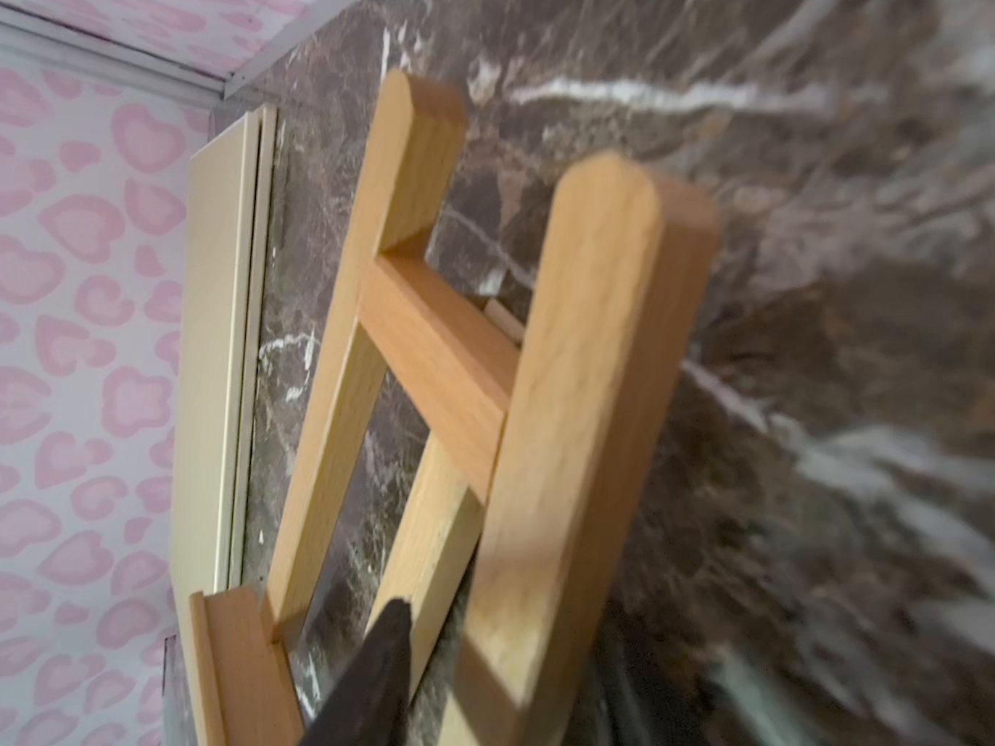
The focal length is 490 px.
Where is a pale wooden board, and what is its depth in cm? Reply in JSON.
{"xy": [634, 225], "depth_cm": 5.8}
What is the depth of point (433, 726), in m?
0.151
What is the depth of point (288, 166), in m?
0.297
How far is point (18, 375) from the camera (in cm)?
56.6
